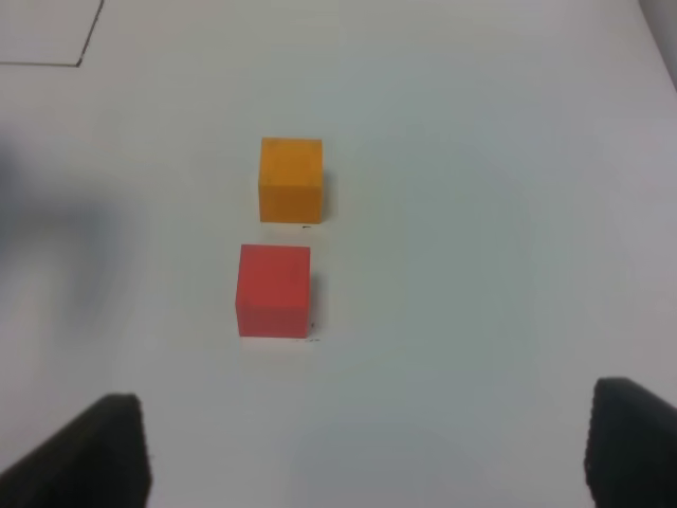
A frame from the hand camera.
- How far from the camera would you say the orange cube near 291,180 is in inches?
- 16.2 inches
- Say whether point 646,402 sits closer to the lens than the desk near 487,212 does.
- yes
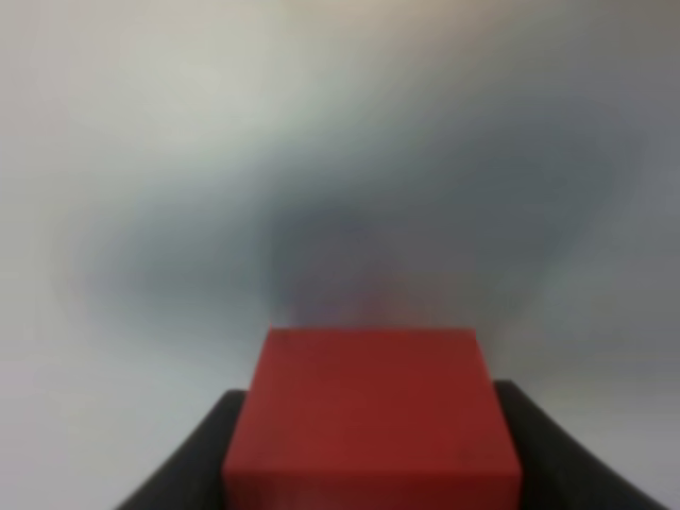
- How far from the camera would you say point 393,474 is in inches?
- 4.0 inches
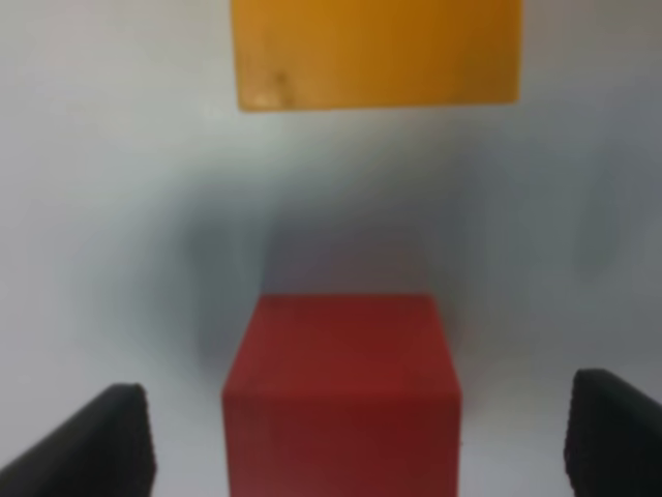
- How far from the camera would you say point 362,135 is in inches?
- 5.1 inches
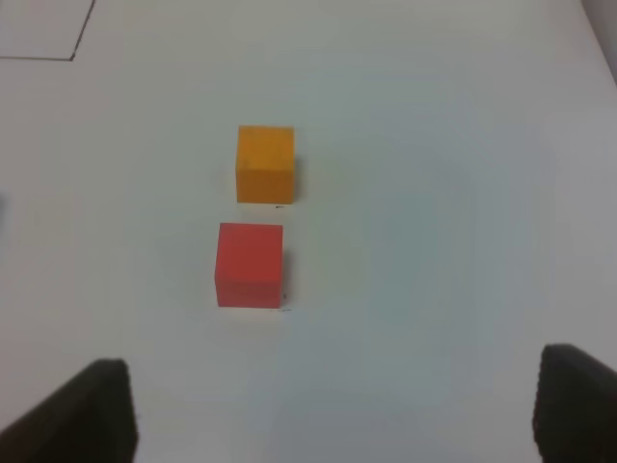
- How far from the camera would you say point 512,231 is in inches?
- 17.7 inches
